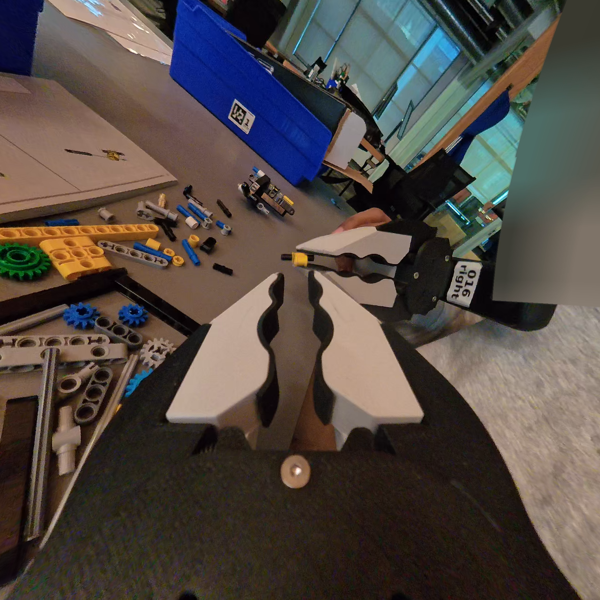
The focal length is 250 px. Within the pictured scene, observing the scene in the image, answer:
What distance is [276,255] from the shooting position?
0.905 feet

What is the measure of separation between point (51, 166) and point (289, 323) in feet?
0.65

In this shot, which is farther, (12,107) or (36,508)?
(12,107)

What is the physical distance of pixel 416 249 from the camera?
0.22m

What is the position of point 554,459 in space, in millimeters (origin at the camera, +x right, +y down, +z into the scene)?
(155, 97, 154)

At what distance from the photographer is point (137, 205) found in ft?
0.65

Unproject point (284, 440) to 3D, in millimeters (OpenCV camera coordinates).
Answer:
(-9, 86, 154)

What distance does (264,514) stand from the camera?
0.146 ft

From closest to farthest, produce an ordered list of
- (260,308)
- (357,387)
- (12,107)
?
(357,387) < (260,308) < (12,107)

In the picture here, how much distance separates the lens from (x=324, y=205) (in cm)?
49.3

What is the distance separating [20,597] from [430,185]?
8.502ft

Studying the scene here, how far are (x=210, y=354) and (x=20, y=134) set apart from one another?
0.715 ft

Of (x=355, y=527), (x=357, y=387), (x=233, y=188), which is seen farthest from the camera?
(x=233, y=188)

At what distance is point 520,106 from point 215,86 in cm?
623.3

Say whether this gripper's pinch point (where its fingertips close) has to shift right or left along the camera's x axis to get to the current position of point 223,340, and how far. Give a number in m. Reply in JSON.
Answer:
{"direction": "left", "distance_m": 0.026}

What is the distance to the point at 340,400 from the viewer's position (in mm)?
69

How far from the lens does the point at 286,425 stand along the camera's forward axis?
0.16 meters

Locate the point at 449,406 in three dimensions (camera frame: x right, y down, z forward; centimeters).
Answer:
(4.0, 2.8, 6.7)

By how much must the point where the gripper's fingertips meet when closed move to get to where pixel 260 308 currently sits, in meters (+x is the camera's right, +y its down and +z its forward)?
(-0.016, 0.018, -0.050)

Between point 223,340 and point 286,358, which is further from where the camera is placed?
point 286,358

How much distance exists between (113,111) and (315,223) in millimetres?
270

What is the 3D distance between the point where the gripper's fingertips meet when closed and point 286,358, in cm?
7.4

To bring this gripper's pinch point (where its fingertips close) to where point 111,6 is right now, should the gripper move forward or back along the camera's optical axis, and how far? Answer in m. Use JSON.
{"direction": "forward", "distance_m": 0.286}

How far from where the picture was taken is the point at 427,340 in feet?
1.13

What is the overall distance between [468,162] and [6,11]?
6193 millimetres

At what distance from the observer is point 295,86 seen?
0.41m

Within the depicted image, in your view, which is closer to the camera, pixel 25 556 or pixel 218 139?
pixel 25 556
